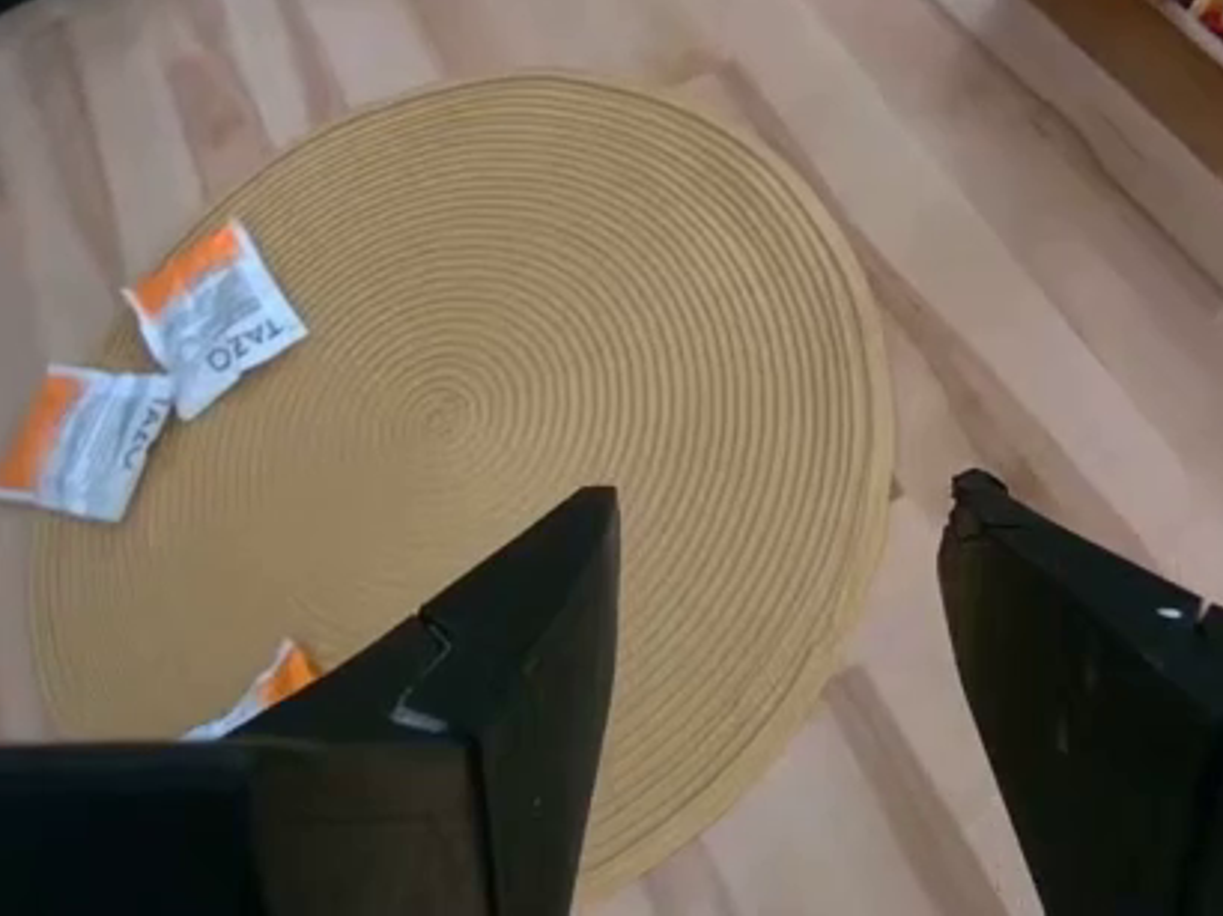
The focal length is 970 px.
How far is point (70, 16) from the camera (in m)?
0.564
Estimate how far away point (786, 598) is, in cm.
34.2
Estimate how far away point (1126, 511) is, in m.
0.335
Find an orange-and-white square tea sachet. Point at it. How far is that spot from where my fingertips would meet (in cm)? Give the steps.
Where the fingertips would meet: at (800, 537), depth ≈ 10.9 cm
Orange-and-white square tea sachet: at (222, 323), depth ≈ 43.5 cm
Ahead = object depth − fingertip depth = 43.5 − 10.9 = 32.6 cm
Right of the fingertips ≈ -22.8 cm
Down from the fingertips ≈ -4.0 cm
Total distance = √(ahead² + right² + down²) = √(32.6² + (-22.8)² + (-4.0)²) = 40.0 cm
